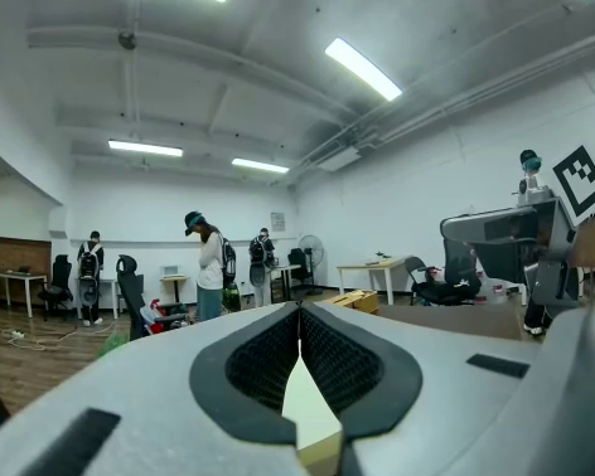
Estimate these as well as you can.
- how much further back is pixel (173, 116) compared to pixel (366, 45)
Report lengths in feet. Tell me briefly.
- Approximately 2.5 feet.
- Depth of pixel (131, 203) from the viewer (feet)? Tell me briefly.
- 10.6 feet or so.
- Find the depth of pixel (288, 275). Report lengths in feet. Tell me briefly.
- Roughly 13.9 feet.
